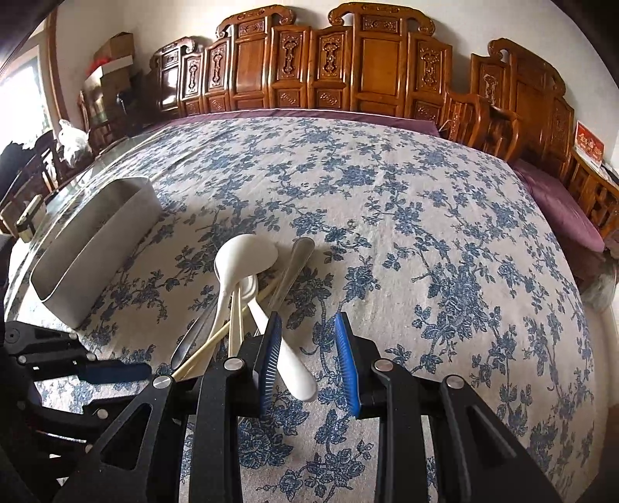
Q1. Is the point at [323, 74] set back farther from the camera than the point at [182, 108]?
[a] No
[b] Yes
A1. [a] No

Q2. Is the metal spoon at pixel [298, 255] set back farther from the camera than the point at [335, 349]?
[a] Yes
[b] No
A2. [a] Yes

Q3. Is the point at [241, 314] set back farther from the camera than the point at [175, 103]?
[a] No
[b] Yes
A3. [a] No

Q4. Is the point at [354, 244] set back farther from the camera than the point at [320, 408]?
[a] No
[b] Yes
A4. [b] Yes

